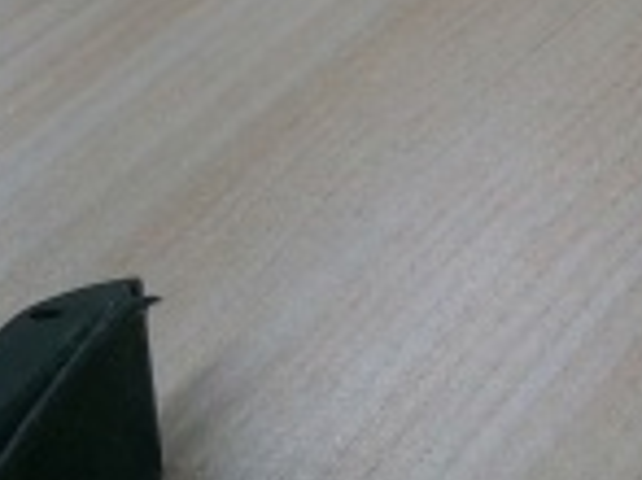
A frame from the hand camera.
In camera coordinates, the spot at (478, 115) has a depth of 12.8 centimeters.
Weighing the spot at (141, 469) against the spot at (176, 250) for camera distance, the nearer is the spot at (141, 469).
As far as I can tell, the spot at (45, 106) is 13.6 centimeters from the camera.
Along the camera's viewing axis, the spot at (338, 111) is 13.1 centimeters out.
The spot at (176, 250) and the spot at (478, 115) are 4.4 centimeters apart.
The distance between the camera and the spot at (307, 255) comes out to 12.0 centimeters.
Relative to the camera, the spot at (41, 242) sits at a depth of 12.5 centimeters.
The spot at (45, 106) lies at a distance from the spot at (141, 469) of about 6.2 centimeters.
